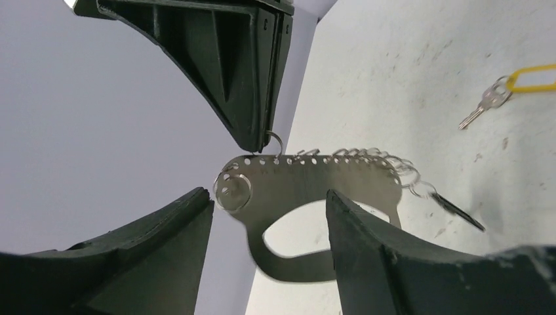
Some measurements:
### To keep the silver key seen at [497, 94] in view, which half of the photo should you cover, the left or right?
Left

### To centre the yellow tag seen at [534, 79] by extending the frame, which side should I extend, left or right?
Right

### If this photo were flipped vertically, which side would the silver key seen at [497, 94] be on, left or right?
Right

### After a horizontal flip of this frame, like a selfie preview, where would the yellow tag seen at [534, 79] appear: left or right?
Left

